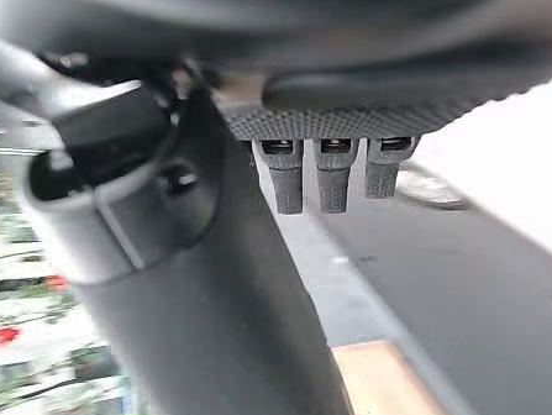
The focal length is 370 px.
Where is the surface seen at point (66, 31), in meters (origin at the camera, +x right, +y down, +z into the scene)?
(-0.025, -0.021, 0.048)

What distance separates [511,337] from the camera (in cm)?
43.7

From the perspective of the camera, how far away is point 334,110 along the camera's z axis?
75 mm

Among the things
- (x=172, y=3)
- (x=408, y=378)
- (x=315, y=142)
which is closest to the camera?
(x=172, y=3)

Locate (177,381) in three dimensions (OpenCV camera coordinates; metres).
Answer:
(-0.017, 0.030, 0.063)

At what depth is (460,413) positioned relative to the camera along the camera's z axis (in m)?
0.328

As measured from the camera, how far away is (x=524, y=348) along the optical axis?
42.2cm

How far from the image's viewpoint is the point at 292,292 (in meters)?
0.071

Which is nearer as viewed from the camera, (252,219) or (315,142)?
(252,219)

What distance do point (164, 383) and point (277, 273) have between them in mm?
28

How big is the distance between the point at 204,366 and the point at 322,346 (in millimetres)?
29

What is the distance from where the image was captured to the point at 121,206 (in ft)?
0.168

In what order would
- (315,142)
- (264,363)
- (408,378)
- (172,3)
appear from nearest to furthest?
(172,3) < (264,363) < (315,142) < (408,378)

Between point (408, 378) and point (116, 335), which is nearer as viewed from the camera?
point (116, 335)

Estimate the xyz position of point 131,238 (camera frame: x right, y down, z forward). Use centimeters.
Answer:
(-2.0, 0.5, 5.3)

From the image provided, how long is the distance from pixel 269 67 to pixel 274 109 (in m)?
0.013

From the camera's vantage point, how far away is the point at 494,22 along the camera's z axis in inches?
1.87

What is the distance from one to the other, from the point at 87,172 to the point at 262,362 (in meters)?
0.043

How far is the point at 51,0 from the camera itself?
45 millimetres

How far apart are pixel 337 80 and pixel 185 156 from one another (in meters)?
0.025

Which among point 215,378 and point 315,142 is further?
point 315,142

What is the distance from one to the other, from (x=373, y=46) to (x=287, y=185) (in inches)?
4.00

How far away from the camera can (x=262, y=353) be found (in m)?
0.065
